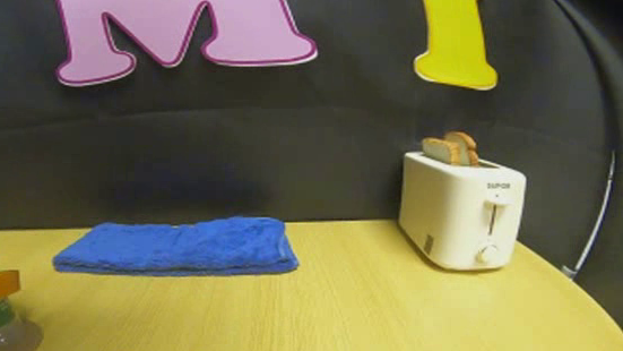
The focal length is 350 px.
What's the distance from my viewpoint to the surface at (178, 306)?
Close to 0.336 m.
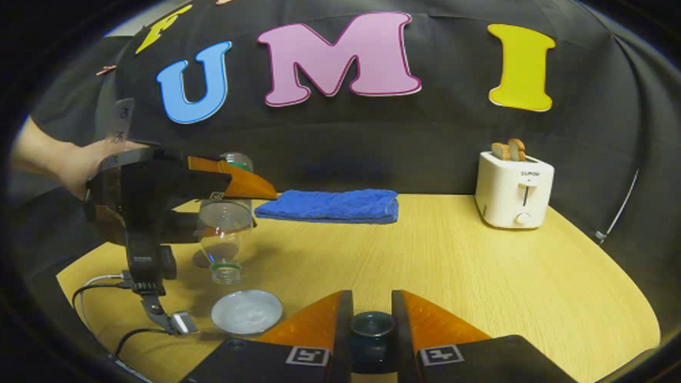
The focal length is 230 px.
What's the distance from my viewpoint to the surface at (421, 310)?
Close to 0.102 m.
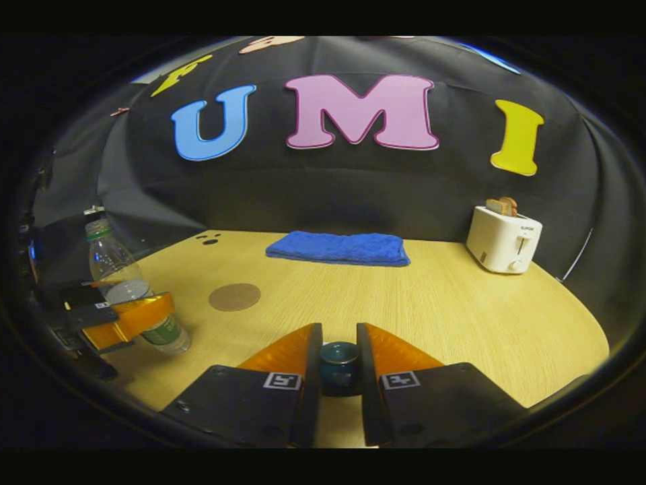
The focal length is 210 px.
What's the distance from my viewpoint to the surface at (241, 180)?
Close to 0.571 m.
